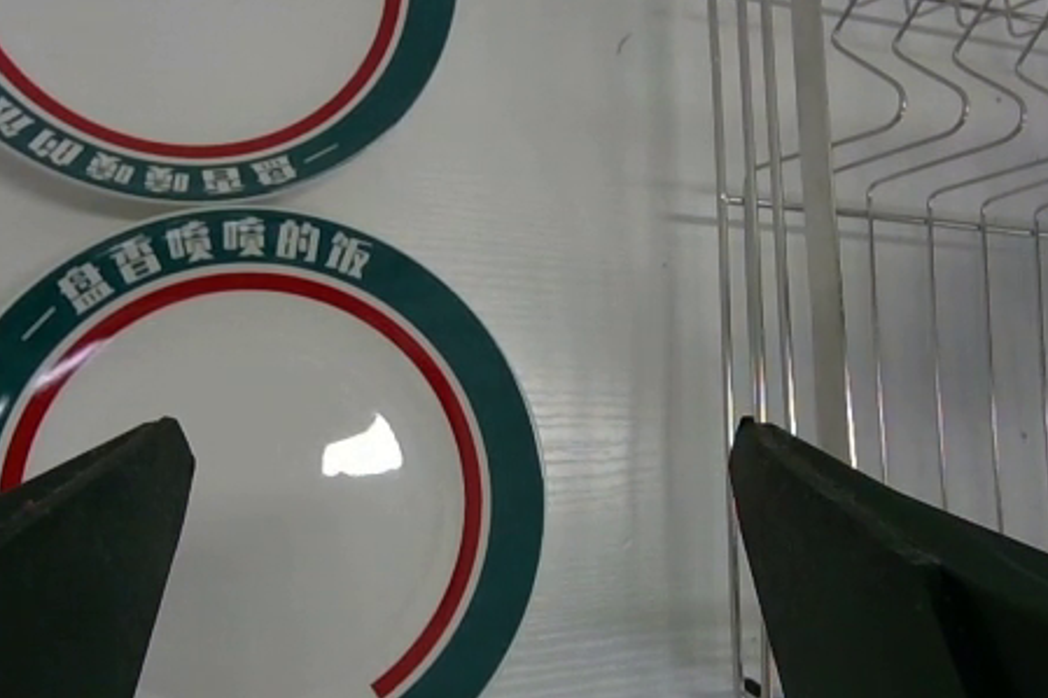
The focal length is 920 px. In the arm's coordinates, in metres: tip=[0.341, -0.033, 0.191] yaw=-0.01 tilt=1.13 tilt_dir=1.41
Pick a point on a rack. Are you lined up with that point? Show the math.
Rack: pixel (979, 190)
Spot straight below the gripper: (325, 500)
Error right in the image ≈ 0.302 m
Error up in the image ≈ 0.145 m
Image right, in the arm's axes = (cos(yaw), sin(yaw)) = (cos(-0.01), sin(-0.01)) = (1.000, -0.010)
Image up, in the arm's axes = (-sin(yaw), cos(yaw)) = (0.010, 1.000)
Move = error right × image right + error up × image up = 0.302 × (1.000, -0.010) + 0.145 × (0.010, 1.000) = (0.303, 0.142) m
New position = tip + move = (0.341, -0.033) + (0.303, 0.142) = (0.644, 0.109) m
Length of the move = √(0.303² + 0.142²) = 0.335 m
Lined up (within 0.02 m)? 0.335 ≥ 0.02, so no
